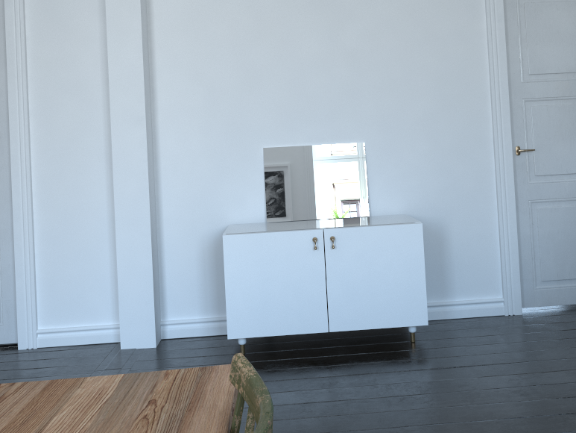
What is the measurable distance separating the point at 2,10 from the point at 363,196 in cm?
276

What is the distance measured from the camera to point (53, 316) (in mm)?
4558

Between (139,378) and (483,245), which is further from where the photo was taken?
(483,245)

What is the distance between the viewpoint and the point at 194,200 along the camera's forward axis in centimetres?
450

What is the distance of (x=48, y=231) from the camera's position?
14.8ft

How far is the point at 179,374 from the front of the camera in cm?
156

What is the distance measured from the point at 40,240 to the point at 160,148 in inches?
39.0

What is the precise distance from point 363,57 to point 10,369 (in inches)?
116

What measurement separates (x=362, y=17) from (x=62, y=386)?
3485 mm

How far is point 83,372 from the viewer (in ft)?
13.1

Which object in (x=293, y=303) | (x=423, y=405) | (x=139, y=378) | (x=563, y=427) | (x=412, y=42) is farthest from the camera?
(x=412, y=42)

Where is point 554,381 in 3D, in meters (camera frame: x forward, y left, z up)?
(3.33, -1.33, -0.81)

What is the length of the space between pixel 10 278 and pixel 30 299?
0.21 meters

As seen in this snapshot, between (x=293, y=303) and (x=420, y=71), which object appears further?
(x=420, y=71)

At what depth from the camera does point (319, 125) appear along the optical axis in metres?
4.46

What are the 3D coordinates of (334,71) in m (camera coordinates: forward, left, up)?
(4.42, -0.32, 0.99)

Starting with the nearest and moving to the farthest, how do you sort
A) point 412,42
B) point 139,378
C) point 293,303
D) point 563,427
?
point 139,378
point 563,427
point 293,303
point 412,42

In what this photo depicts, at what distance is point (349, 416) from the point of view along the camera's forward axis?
308 cm

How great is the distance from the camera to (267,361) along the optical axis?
395 centimetres

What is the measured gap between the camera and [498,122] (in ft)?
14.6

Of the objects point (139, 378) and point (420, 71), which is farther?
point (420, 71)

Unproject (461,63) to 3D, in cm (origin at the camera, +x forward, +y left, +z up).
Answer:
(442, -121, 106)

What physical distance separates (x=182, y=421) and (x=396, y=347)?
2.91 metres
